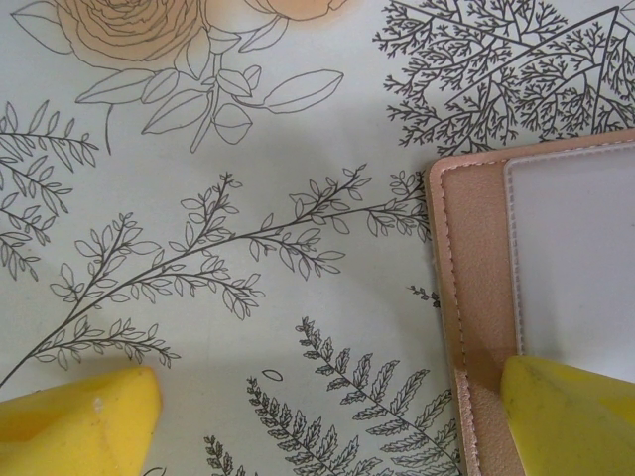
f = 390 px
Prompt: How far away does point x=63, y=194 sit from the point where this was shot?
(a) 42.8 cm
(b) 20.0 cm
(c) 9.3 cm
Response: c

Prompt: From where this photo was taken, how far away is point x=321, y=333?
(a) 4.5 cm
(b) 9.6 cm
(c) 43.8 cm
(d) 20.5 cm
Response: b

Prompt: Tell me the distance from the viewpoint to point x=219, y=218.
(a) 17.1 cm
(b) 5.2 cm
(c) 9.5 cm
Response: c

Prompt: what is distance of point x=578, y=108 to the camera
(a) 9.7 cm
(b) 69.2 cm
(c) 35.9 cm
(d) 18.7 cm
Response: a

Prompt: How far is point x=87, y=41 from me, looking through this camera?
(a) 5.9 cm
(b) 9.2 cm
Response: b

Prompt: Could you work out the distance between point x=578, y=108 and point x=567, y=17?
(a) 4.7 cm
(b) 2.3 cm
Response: b

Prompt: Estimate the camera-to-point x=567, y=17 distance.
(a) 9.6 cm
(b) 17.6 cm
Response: a

